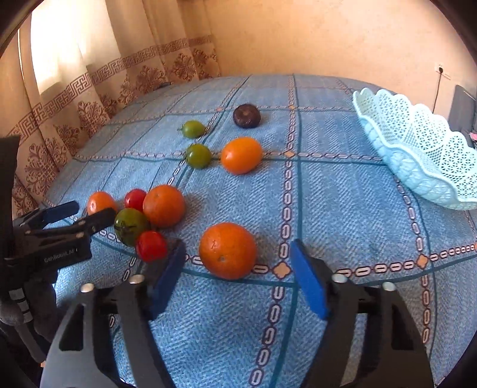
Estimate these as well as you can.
Compared with 2 centimetres, is the dark fruit at x=246, y=115 narrower? Format: JSON

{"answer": false}

In the robot's view, is the oval orange fruit at x=241, y=155 wider than 1.8 centimetres? Format: JSON

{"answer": true}

To move the oval orange fruit at x=241, y=155 onto the spot where the dark fruit at x=246, y=115 is, which way and how far in camera left/right, up/down and forward/back? (in cm) Use signs: + is right and up and forward. Format: JSON

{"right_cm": 1, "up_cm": 7, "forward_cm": 7}

